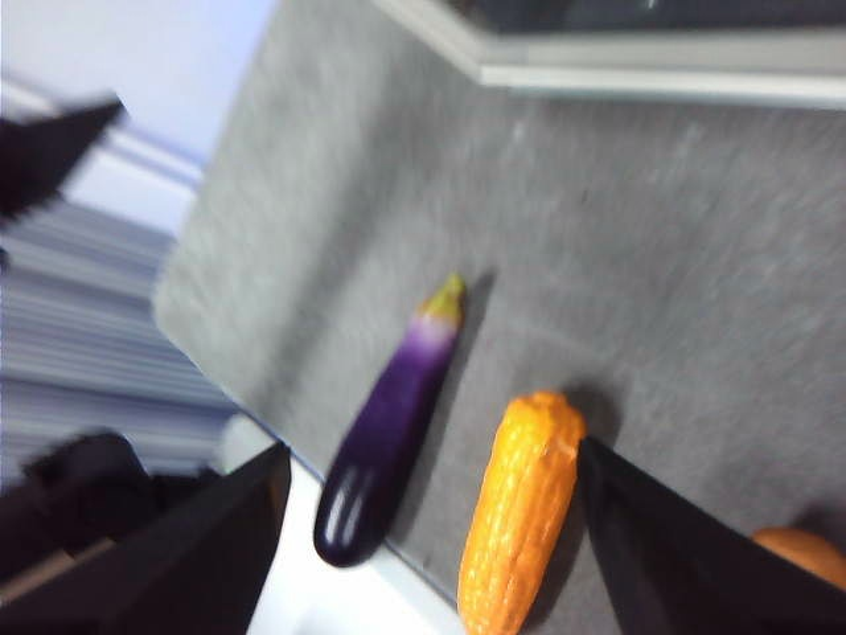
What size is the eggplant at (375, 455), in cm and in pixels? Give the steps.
Actual size ~ 18.8 cm
Edge pixels: (334, 565), (437, 291)
Apparent size = sqrt((437 - 334)**2 + (565 - 291)**2) = 293 px
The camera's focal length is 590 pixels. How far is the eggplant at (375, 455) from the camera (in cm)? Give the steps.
Depth = focal length * actual size / apparent size = 590 * 18.8 / 293 = 37.9 cm
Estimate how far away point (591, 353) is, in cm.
33.0
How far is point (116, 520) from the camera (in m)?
0.437
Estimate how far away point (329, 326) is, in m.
0.503
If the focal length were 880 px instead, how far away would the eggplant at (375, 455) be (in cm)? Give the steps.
Depth = focal length * actual size / apparent size = 880 * 18.8 / 293 = 56.5 cm
